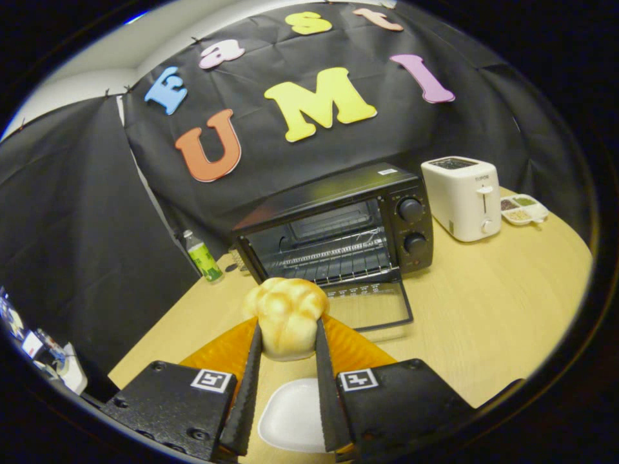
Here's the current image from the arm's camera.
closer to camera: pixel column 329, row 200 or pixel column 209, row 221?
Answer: pixel column 329, row 200
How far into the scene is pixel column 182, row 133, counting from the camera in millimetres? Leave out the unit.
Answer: 673
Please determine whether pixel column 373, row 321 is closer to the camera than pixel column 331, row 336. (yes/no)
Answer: no
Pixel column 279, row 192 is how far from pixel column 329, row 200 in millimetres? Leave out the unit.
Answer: 447
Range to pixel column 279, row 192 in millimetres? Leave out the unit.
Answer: 722
